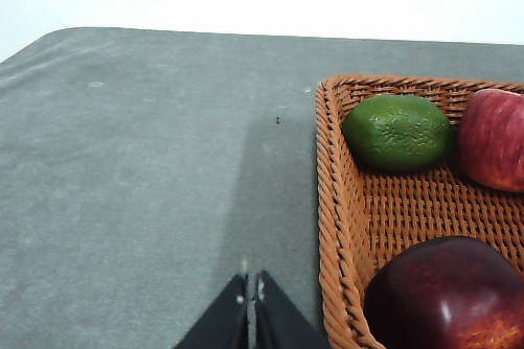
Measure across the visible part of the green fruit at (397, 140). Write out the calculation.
Real span ≈ 5.9 cm
Endpoints: (397, 94), (397, 173)
Span in pixels = 173 - 94 = 79 px
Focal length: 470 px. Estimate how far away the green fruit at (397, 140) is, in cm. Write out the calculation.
Distance from the camera = focal length × real span / span in pixels = 470 × 5.9 / 79 = 35.1 cm
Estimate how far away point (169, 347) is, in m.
0.248
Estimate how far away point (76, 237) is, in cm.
32.0
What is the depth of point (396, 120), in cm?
34.1
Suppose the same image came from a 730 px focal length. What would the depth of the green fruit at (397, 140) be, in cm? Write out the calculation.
Distance from the camera = focal length × real span / span in pixels = 730 × 5.9 / 79 = 54.5 cm
